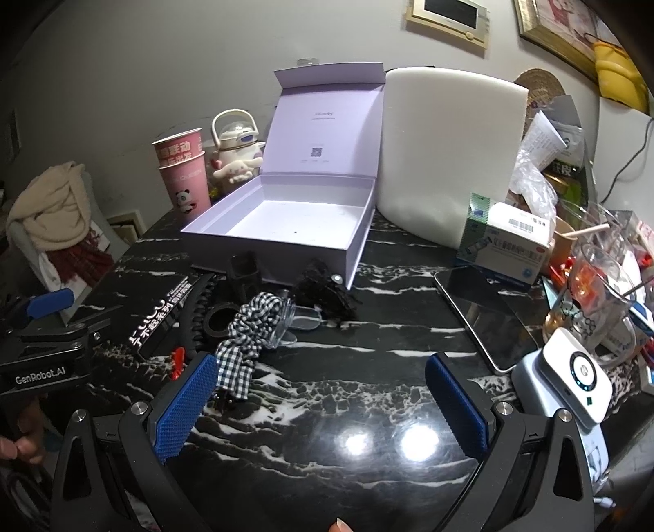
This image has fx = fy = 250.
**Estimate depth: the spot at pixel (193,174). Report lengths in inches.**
13.6 in

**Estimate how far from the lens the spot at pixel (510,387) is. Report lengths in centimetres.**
16.6 cm

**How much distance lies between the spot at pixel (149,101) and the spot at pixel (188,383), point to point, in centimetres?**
95.8 cm

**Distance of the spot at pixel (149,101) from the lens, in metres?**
0.544 m

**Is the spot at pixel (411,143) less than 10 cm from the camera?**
No

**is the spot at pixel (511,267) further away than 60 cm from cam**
No

